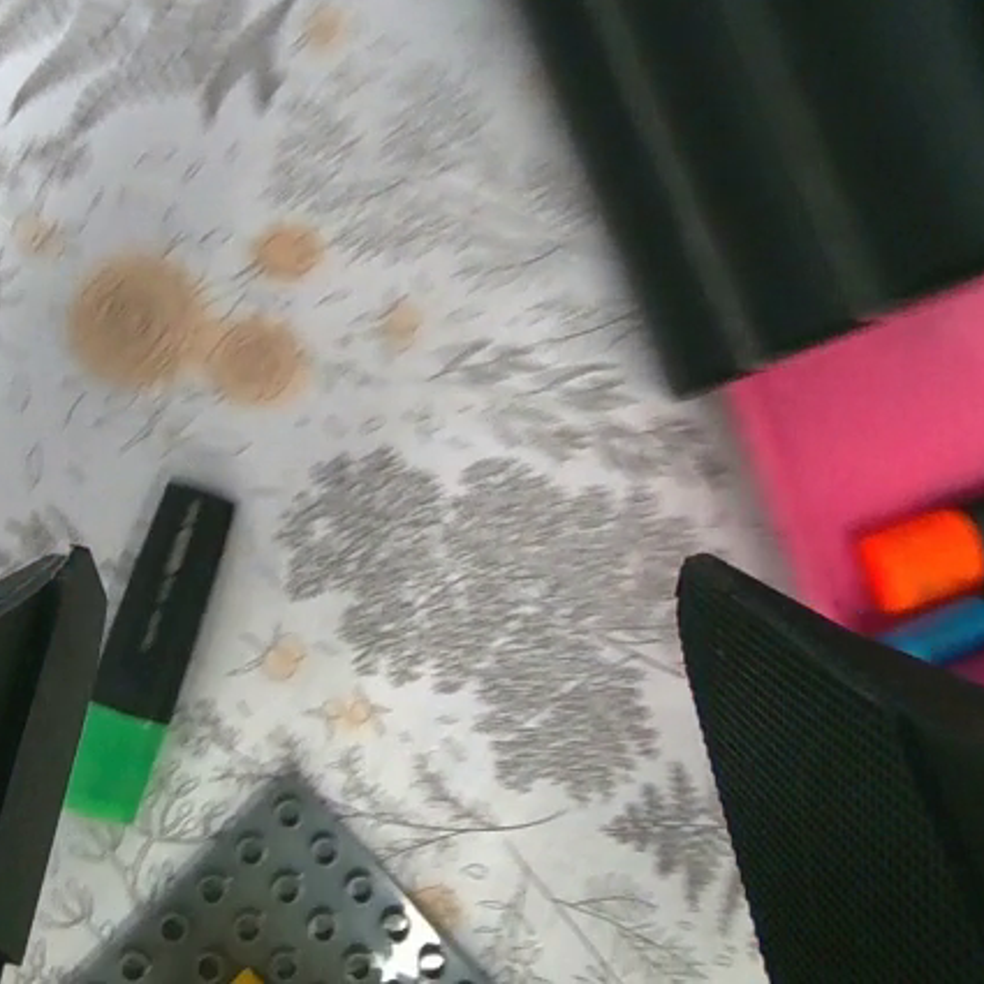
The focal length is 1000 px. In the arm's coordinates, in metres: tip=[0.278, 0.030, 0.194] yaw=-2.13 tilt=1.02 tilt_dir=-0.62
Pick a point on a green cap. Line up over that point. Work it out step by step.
Green cap: pixel (119, 762)
Where the gripper would land: (341, 574)
Gap right in the picture ≈ -0.067 m
Gap up in the picture ≈ -0.056 m
Picture right, in the arm's axes = (cos(yaw), sin(yaw)) = (cos(-2.13), sin(-2.13)) = (-0.531, -0.848)
Picture up, in the arm's axes = (-sin(yaw), cos(yaw)) = (0.848, -0.531)
Move = gap right × picture right + gap up × picture up = -0.067 × (-0.531, -0.848) + (-0.056) × (0.848, -0.531) = (-0.012, 0.087) m
Goal = tip + move = (0.278, 0.030) + (-0.012, 0.087) = (0.266, 0.117) m
Length of the move = √((-0.012)² + 0.087²) = 0.088 m
Lined up already (within 0.02 m)? 0.088 ≥ 0.02, so no
